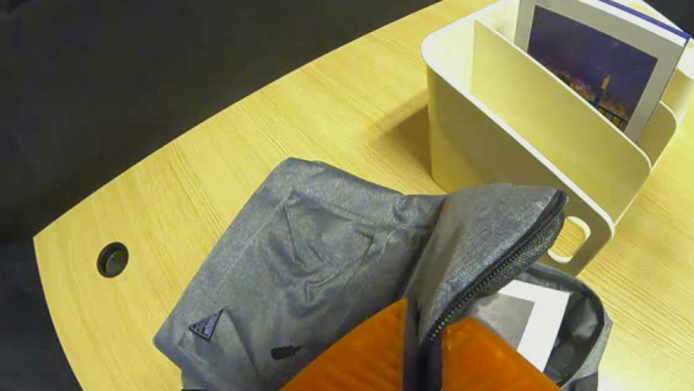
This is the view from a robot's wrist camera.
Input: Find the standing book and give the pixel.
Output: (598, 64)
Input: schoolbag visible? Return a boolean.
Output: true
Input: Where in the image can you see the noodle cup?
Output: I don't see a noodle cup.
